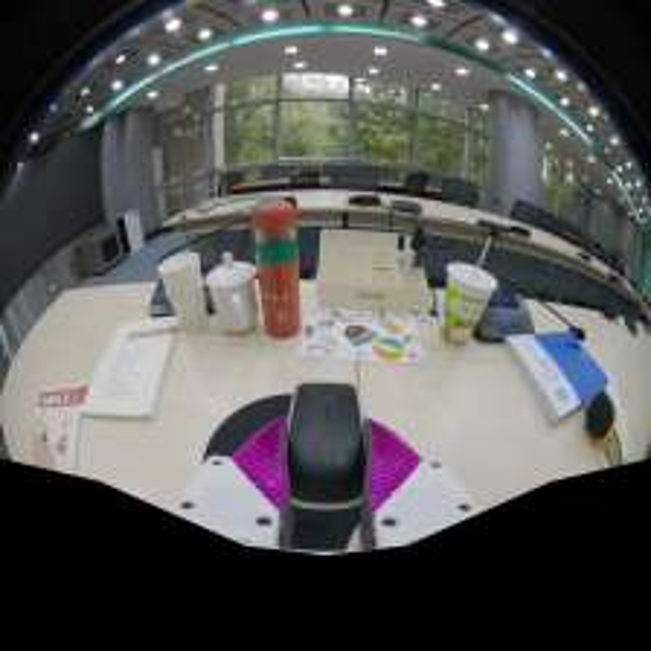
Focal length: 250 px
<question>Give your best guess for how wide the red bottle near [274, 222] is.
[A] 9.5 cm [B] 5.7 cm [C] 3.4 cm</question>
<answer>B</answer>
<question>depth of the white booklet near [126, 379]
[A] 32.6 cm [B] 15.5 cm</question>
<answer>A</answer>
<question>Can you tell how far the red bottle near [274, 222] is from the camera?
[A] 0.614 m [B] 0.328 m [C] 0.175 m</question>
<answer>B</answer>
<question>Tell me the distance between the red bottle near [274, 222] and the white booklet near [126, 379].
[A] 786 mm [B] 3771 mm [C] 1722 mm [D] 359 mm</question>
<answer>D</answer>
